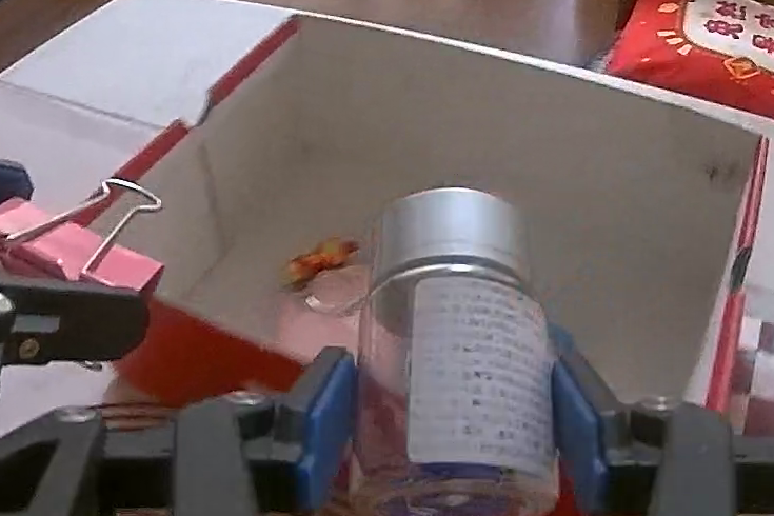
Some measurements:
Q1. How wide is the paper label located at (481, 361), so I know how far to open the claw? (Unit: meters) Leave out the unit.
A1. 0.024

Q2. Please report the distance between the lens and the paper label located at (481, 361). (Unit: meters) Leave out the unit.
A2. 0.130

